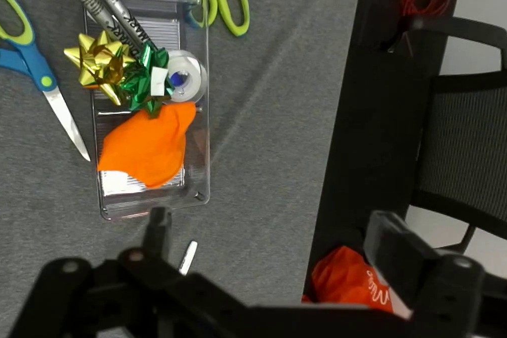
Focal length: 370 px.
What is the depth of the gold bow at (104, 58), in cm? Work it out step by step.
Physical span ~ 5.2 cm
Edges: (87, 88), (115, 40)
Apparent span = sqrt((115 - 87)**2 + (88 - 40)**2) = 56 px
Distance from the camera = focal length * physical span / apparent span = 370 * 5.2 / 56 = 34.4 cm
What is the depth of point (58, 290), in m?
0.10
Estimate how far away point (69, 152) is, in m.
0.41
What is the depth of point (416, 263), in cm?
12.6
